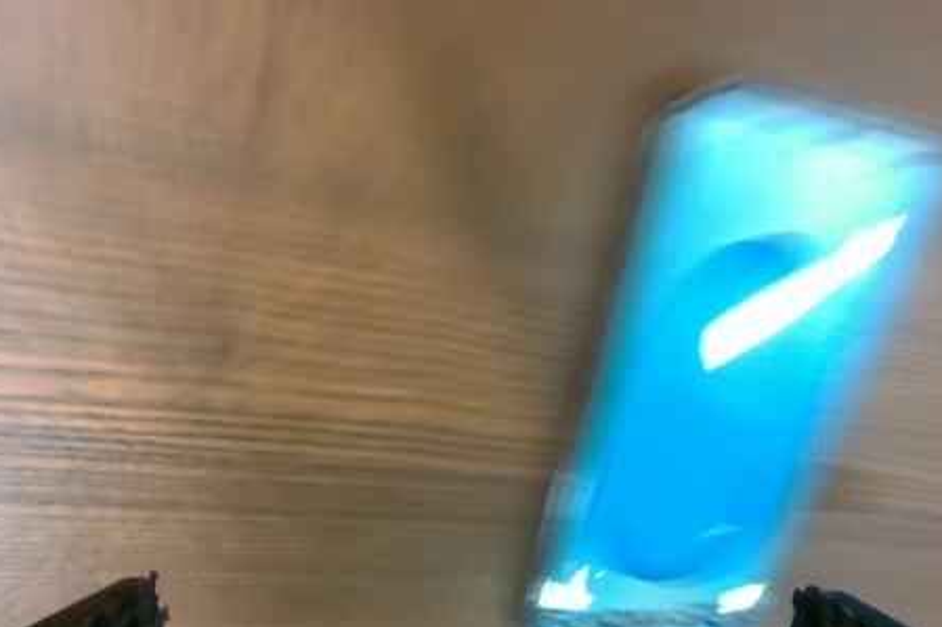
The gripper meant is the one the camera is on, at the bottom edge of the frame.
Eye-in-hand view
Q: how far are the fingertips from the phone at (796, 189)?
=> 11.9 centimeters
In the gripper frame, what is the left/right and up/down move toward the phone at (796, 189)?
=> right: 6.9 centimeters / up: 4.3 centimeters
